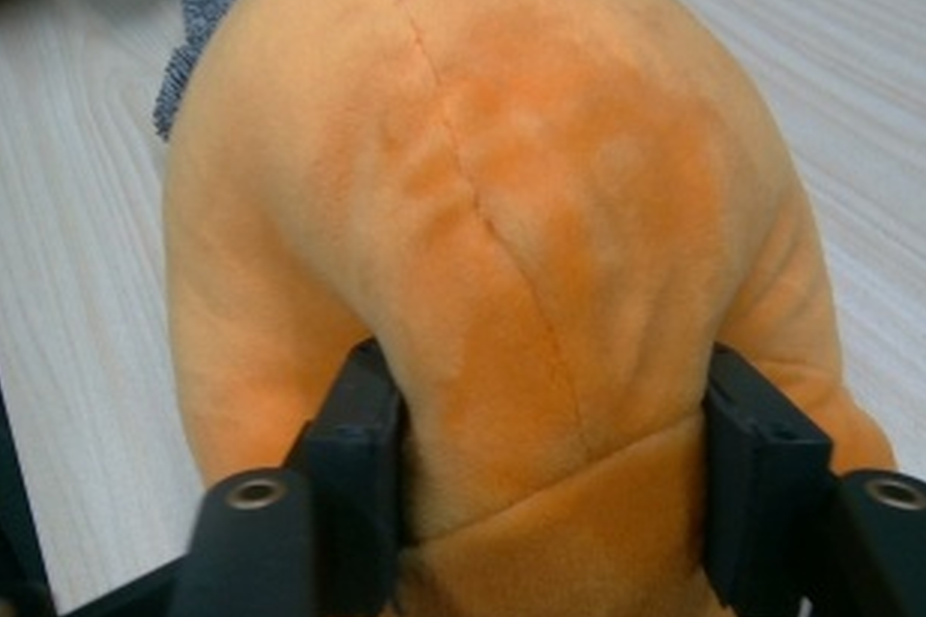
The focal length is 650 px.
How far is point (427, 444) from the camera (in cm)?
7.9
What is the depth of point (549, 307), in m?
0.077
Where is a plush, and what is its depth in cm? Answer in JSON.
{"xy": [480, 181], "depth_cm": 7.6}
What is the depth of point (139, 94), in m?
0.253
